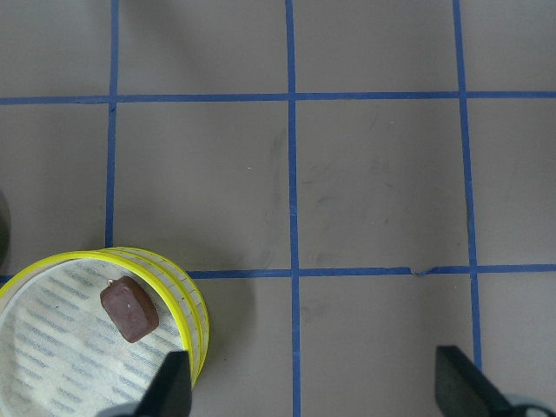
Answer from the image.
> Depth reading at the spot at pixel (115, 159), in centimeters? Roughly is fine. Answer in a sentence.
The spot at pixel (115, 159) appears at a camera distance of 53 centimeters.
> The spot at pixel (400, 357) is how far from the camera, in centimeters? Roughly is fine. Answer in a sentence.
The range from the camera to the spot at pixel (400, 357) is 52 centimeters.
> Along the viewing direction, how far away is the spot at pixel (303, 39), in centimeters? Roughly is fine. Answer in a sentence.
Seen from the camera, the spot at pixel (303, 39) lies at a depth of 55 centimeters.
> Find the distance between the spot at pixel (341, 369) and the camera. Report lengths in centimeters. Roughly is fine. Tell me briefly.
The depth of the spot at pixel (341, 369) is 52 centimeters.
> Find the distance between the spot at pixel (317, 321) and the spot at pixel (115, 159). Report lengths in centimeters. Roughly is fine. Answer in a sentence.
The spot at pixel (317, 321) and the spot at pixel (115, 159) sit about 34 centimeters from each other.
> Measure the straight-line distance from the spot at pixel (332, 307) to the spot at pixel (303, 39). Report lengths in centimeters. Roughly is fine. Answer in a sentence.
Measured point to point, the spot at pixel (332, 307) and the spot at pixel (303, 39) are 36 centimeters apart.
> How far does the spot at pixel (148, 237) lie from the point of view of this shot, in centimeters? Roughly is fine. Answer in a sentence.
The range from the camera to the spot at pixel (148, 237) is 53 centimeters.
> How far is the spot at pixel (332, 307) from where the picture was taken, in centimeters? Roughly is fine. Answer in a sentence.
The camera's distance to the spot at pixel (332, 307) comes out to 52 centimeters.
